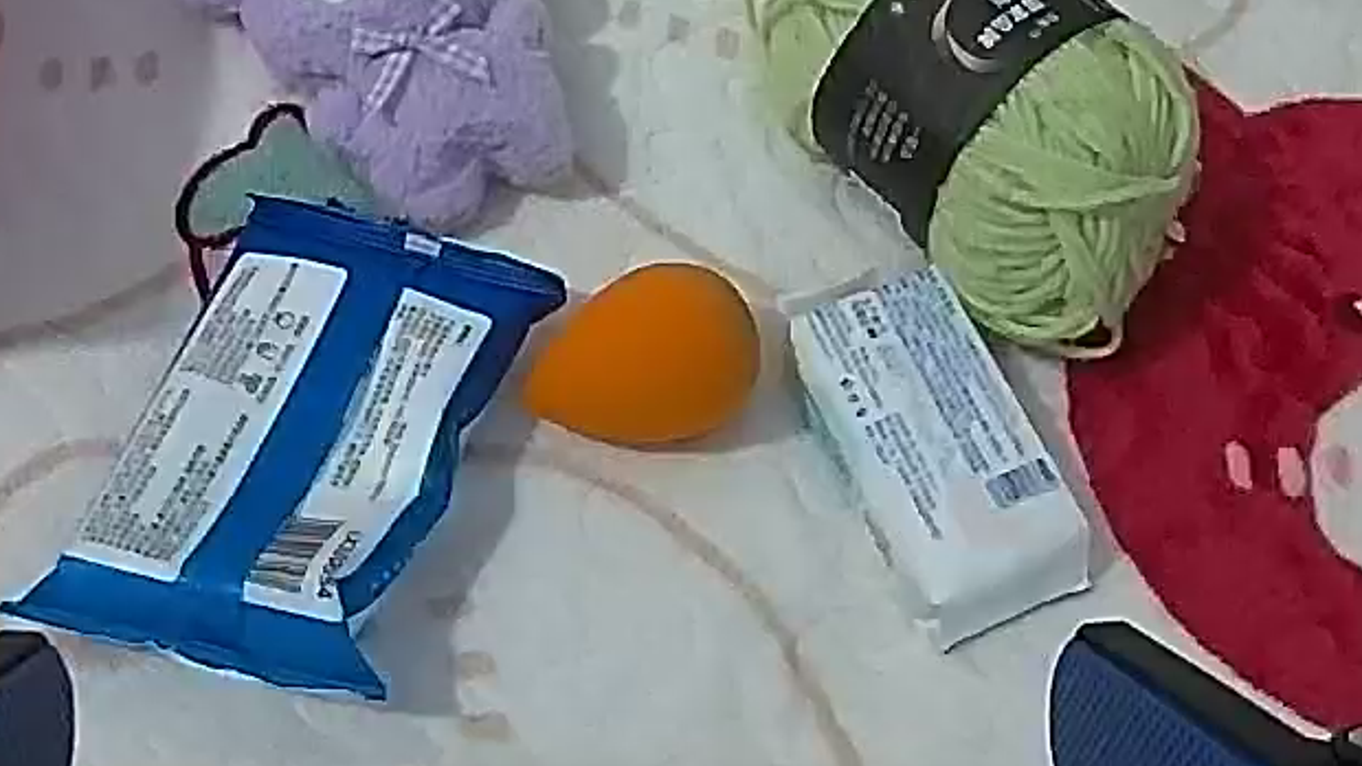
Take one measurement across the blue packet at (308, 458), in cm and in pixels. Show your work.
Physical size: about 7.1 cm
Edge pixels: (157, 389), (440, 519)
Size in pixels = sqrt((440 - 157)^2 + (519 - 389)^2) = 311 px
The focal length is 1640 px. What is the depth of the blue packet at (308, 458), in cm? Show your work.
Distance = focal length * physical size / size in pixels = 1640 * 7.1 / 311 = 37.4 cm
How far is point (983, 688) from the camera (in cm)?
34.2
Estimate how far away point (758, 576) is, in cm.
35.8
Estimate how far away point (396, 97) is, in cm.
39.3
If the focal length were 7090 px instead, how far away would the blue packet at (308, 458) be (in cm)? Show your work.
Distance = focal length * physical size / size in pixels = 7090 * 7.1 / 311 = 161.9 cm
